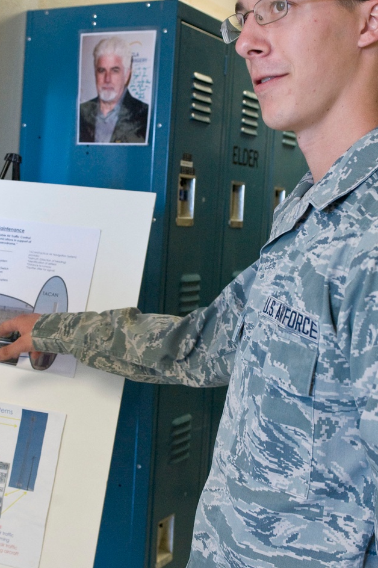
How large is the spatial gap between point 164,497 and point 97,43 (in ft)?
4.22

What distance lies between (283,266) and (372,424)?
0.93ft

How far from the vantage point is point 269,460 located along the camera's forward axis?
105 cm

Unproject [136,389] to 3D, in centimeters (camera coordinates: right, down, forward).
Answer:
(-14, 29, 211)

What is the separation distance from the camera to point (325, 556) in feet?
3.32

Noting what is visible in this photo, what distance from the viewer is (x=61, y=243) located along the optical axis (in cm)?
164

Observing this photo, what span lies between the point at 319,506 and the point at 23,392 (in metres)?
0.77

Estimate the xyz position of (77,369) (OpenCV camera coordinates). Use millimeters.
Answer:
(-230, 177, 1578)

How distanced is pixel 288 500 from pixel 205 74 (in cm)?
147

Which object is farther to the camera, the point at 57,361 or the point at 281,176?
the point at 281,176

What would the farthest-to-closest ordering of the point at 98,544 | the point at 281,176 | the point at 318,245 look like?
1. the point at 281,176
2. the point at 98,544
3. the point at 318,245

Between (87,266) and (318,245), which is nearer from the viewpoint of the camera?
(318,245)

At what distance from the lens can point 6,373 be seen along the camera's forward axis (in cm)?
160

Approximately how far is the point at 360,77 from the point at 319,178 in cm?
15

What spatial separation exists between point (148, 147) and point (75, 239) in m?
0.54

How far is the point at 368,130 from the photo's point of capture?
1141 mm

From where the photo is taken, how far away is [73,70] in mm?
2205

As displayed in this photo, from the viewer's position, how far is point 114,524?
214cm

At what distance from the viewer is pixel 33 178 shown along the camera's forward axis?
2.28 metres

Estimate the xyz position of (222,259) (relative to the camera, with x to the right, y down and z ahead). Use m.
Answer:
(0.10, -0.08, 2.41)

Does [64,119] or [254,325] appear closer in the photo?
[254,325]

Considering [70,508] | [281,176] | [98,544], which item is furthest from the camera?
[281,176]

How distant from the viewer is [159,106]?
207 cm
